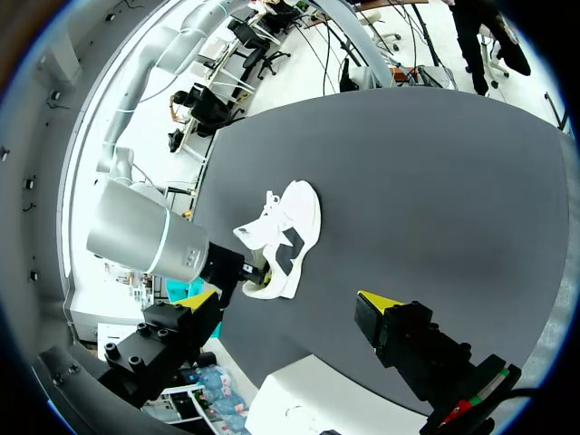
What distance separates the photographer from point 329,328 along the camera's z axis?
36.6 centimetres

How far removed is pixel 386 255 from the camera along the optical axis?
1.042 ft

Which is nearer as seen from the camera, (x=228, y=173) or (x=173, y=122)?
(x=228, y=173)

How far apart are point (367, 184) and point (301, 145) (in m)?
0.244

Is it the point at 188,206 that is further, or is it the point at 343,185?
the point at 188,206

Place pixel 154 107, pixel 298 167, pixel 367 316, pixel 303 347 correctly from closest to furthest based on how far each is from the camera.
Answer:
pixel 367 316 → pixel 303 347 → pixel 298 167 → pixel 154 107

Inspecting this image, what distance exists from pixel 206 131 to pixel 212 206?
2265 millimetres

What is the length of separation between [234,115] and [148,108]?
1527 mm

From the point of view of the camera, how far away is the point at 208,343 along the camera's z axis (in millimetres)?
2338

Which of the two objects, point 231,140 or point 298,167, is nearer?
point 298,167

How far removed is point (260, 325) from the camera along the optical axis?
0.515 metres

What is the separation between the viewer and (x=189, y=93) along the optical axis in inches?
66.03

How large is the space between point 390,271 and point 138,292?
3972 millimetres

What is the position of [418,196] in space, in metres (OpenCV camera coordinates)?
(0.237, -0.047, 0.289)

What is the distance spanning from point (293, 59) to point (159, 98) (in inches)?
86.85

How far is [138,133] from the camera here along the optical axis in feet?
6.805

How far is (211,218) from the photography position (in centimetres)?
85.7

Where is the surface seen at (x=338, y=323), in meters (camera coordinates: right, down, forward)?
(0.106, 0.213, 0.355)

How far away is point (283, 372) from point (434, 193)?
44.1 cm

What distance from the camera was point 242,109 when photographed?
9.012 ft

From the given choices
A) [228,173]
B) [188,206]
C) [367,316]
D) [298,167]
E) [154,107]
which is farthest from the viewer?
[188,206]

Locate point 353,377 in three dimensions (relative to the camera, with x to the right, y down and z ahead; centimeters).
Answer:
(14.1, 33.4, 29.3)

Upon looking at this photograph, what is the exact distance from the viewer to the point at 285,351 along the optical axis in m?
0.432
